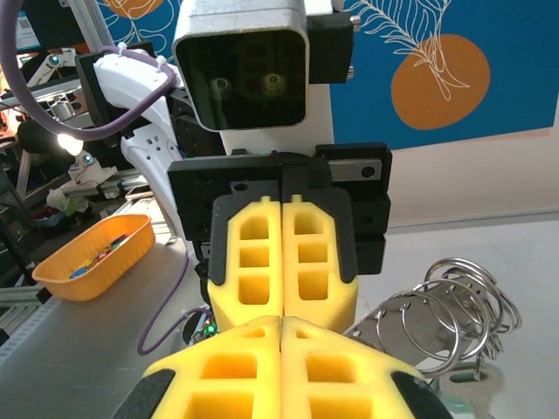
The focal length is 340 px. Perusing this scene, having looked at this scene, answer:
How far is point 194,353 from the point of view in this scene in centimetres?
7.0

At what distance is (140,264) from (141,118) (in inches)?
15.72

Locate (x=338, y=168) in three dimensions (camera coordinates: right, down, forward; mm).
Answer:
(27, -19, 155)

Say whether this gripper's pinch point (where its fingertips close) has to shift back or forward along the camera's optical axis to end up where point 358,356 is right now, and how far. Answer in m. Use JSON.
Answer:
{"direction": "back", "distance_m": 0.024}

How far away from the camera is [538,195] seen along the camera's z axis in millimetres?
671

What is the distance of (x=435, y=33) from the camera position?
0.557 metres

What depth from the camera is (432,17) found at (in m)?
0.546

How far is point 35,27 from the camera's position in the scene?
0.713 m

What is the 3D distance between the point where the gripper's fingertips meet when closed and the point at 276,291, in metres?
0.017

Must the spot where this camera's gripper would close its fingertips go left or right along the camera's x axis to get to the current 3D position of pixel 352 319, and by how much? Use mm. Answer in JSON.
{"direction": "right", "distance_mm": 23}

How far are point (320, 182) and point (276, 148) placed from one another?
3.7 cm

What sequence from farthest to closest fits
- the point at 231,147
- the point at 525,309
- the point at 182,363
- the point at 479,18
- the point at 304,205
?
the point at 479,18 → the point at 525,309 → the point at 231,147 → the point at 304,205 → the point at 182,363

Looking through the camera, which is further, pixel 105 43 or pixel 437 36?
pixel 105 43

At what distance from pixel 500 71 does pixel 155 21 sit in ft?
2.004

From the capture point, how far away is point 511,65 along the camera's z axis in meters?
0.564

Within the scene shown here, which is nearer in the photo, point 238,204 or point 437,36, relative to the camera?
point 238,204

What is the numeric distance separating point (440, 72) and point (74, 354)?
769mm

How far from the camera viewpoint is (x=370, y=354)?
0.070 meters

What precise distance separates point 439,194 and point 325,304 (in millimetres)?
676

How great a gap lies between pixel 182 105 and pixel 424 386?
260mm

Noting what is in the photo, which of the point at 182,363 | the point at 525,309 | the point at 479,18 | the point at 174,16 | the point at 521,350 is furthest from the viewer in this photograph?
the point at 174,16

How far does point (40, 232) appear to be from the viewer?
300.0 centimetres

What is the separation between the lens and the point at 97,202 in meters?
1.303

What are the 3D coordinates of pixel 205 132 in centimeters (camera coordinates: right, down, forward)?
(-5.3, -5.7, 25.3)

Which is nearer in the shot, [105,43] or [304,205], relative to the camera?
[304,205]

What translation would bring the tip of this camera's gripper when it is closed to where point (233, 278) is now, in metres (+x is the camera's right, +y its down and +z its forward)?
(-0.016, -0.011, 0.019)

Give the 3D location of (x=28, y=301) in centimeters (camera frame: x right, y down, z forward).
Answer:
(-52.4, 19.4, 71.4)
